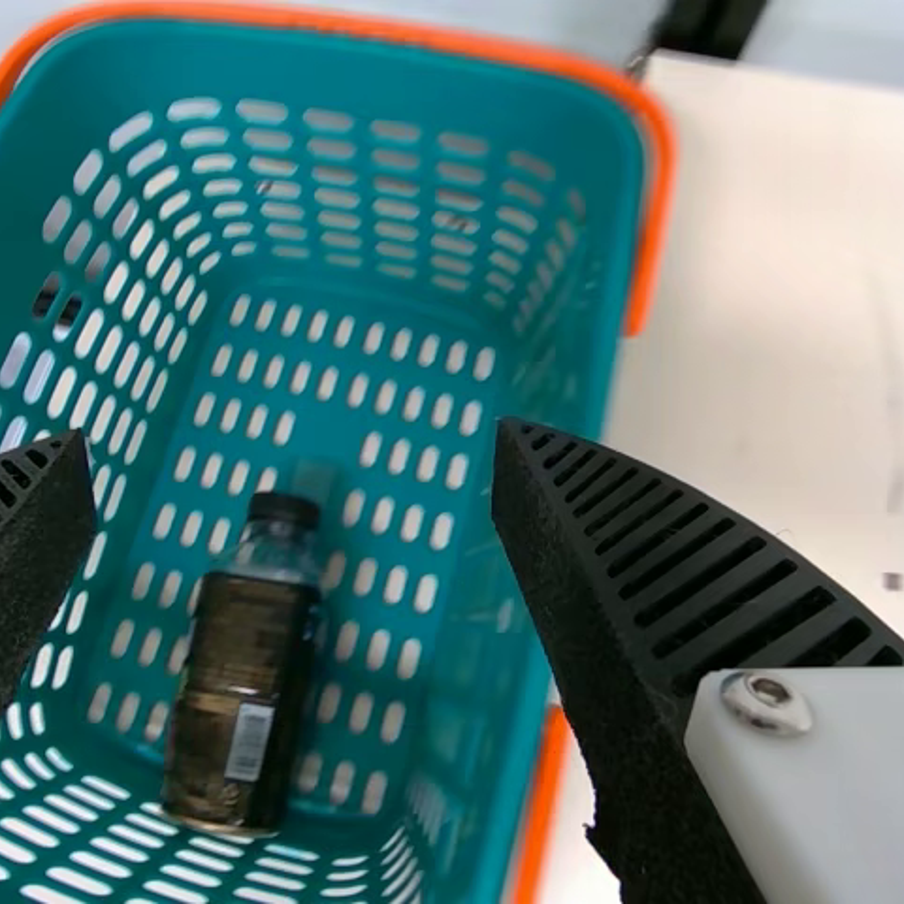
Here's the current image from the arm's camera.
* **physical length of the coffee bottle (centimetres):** 16.6
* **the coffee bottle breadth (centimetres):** 6.0
